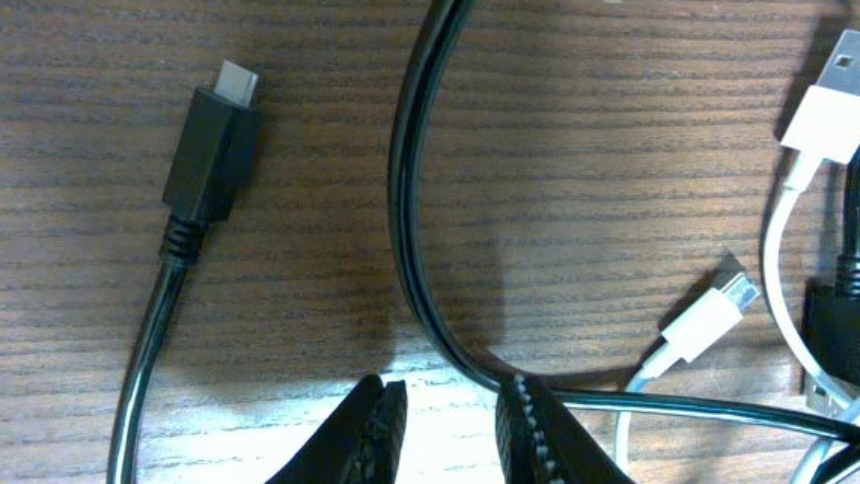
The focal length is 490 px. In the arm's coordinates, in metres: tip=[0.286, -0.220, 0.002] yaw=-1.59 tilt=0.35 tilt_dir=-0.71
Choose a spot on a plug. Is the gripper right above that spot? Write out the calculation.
Plug: pixel (848, 320)
Going straight down, the gripper lands at: (435, 374)
Error right in the picture ≈ 0.101 m
Error up in the picture ≈ 0.009 m
Picture right, in the arm's axes = (cos(yaw), sin(yaw)) = (cos(-1.59), sin(-1.59)) = (-0.019, -1.000)
Picture up, in the arm's axes = (-sin(yaw), cos(yaw)) = (1.000, -0.019)
Move = error right × picture right + error up × picture up = 0.101 × (-0.019, -1.000) + 0.009 × (1.000, -0.019) = (0.007, -0.101) m
Goal = tip + move = (0.286, -0.220) + (0.007, -0.101) = (0.293, -0.321) m
Length of the move = √(0.007² + (-0.101)²) = 0.101 m
Lined up (within 0.02 m)? 0.101 ≥ 0.02, so no
